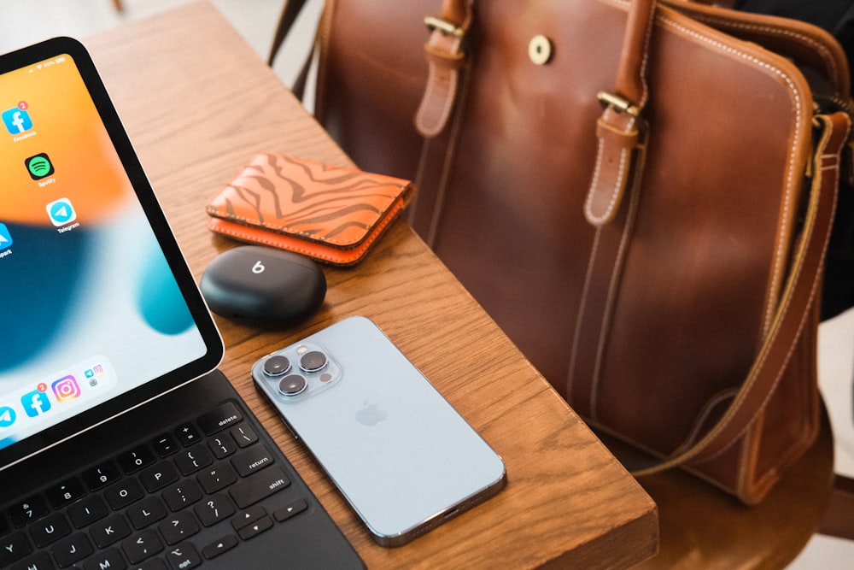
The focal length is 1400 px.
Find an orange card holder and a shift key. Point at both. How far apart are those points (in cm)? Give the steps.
Orange card holder: pixel (309, 208), depth ≈ 82.7 cm
Shift key: pixel (259, 486), depth ≈ 69.6 cm
Difference across the image ≈ 14.7 cm
Depth difference = 82.7 − 69.6 = 13.1 cm
Total distance = √(difference across the image² + depth difference²) = √(14.7² + 13.1²) = 19.7 cm
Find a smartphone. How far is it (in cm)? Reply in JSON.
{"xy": [380, 430], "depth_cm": 71.5}
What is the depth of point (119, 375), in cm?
72.4
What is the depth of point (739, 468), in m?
0.949
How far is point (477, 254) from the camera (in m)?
1.060
